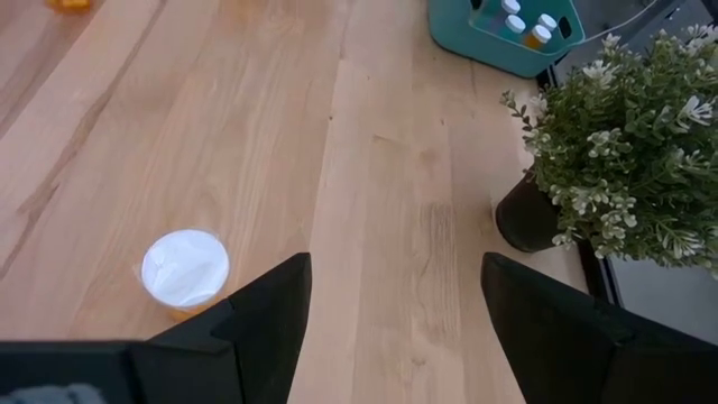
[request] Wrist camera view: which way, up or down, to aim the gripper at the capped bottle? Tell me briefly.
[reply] Down from the camera's view.
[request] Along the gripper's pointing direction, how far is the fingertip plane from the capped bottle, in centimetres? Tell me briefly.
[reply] That'd be 7.9 centimetres.
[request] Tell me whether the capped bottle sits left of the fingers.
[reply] Yes.
